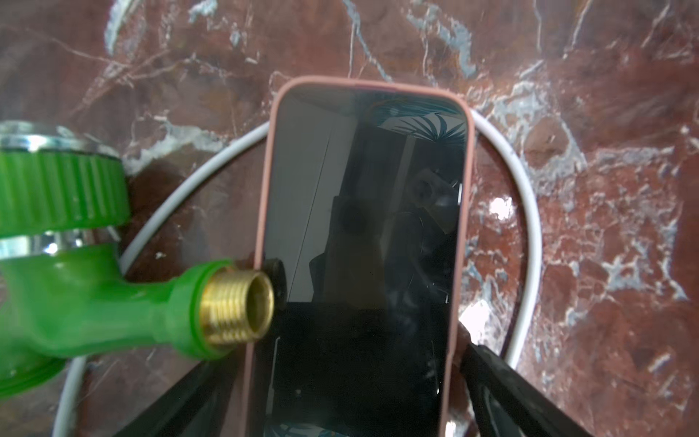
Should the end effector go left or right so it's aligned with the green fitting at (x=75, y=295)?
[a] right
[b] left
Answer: [b] left
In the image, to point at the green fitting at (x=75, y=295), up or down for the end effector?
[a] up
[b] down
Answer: [a] up
